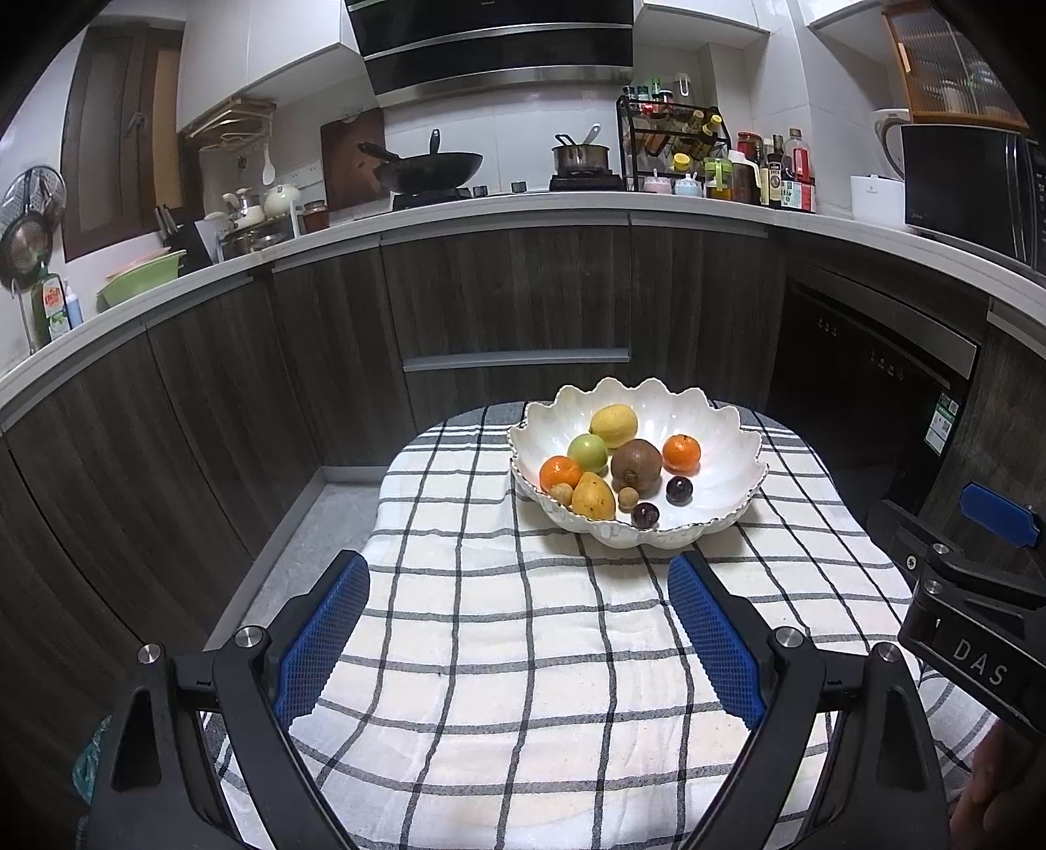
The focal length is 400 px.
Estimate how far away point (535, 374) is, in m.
1.011
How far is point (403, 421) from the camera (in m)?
1.122
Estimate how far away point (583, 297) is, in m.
0.894
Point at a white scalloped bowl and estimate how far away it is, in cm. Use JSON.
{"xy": [731, 473], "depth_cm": 40.7}
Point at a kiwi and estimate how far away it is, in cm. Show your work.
Position in the image: (637, 461)
Edges: (613, 453), (659, 475)
Size in pixels = √((659 - 613)² + (475 - 453)²) = 51 px
Actual size ≈ 5.5 cm
Depth = focal length × actual size / size in pixels = 400 × 5.5 / 51 = 43.1 cm
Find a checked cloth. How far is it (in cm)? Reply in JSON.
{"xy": [517, 688], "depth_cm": 26.0}
